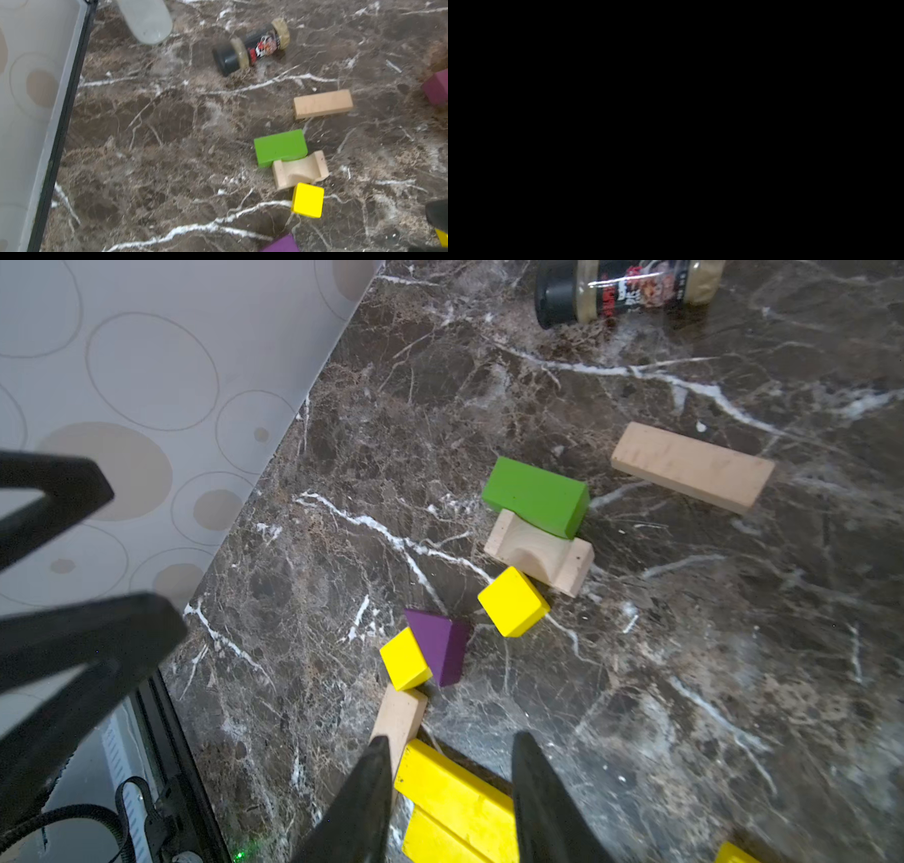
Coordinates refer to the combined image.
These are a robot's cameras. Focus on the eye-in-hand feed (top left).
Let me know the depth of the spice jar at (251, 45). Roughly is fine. Roughly 0.31 meters.
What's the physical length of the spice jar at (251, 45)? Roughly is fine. Somewhere around 0.11 meters.
